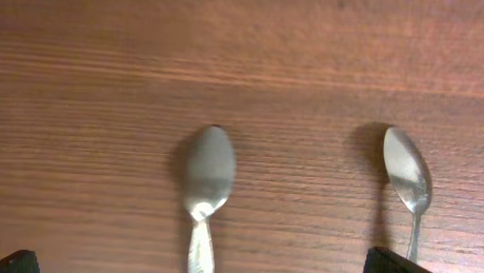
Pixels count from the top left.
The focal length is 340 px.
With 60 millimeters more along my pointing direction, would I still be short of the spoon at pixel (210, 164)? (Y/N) Y
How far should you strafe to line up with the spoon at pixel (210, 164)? right by 4 millimeters
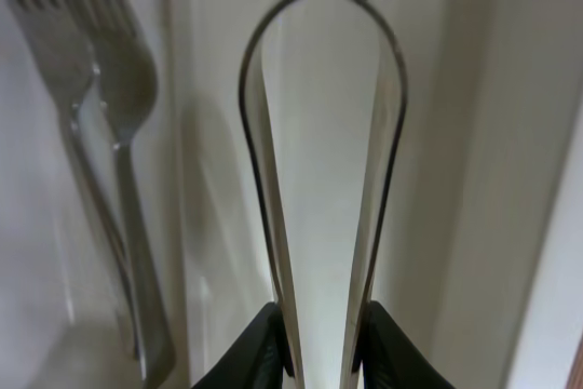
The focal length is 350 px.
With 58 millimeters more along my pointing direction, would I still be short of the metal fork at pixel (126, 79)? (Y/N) Y
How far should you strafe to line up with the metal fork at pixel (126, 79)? left by 79 millimeters
